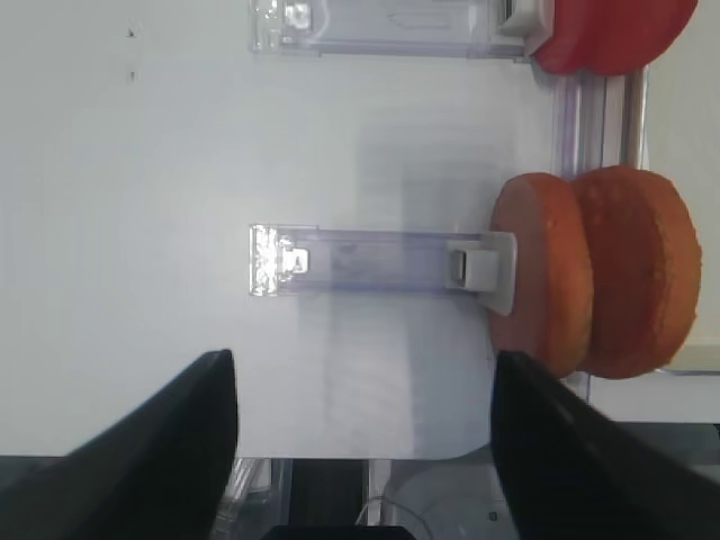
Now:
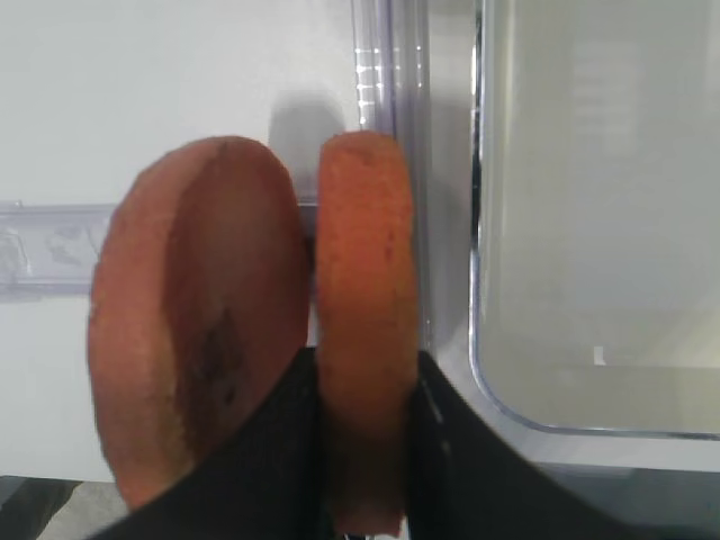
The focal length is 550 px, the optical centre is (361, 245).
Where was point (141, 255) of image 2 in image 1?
[566, 206]
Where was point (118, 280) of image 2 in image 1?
[559, 215]
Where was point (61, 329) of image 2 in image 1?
[321, 320]
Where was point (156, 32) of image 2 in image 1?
[438, 131]
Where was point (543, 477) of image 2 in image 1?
on the gripper
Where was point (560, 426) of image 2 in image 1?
[670, 371]
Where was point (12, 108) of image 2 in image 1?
[333, 166]
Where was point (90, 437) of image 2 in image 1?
[317, 414]
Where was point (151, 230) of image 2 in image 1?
[563, 197]
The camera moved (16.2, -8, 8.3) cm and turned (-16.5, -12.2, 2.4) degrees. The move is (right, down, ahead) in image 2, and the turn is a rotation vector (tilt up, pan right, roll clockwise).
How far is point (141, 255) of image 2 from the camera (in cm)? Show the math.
In image 1: (566, 206)
Lens distortion: small
Without the rotation = (566, 206) rotated by (16.5, 12.2, -2.4) degrees = (730, 10)
Disparity in x = 730 - 141 = 589 px
Pixels from centre = 730 - 361 = 369 px
Depth = (focal length * move right - pixels from centre * move ahead) / disparity = (550 * 16.2 - 369 * 8.3) / 589 = (8910 - 3062.7) / 589 = 5847.3 / 589 = 9.9 cm
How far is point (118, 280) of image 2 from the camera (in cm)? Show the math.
In image 1: (559, 215)
Lens distortion: small
Without the rotation = (559, 215) rotated by (16.5, 12.2, -2.4) degrees = (719, 22)
Disparity in x = 719 - 118 = 601 px
Pixels from centre = 719 - 361 = 358 px
Depth = (focal length * move right - pixels from centre * move ahead) / disparity = (550 * 16.2 - 358 * 8.3) / 601 = (8910 - 2971.4) / 601 = 5938.6 / 601 = 9.9 cm
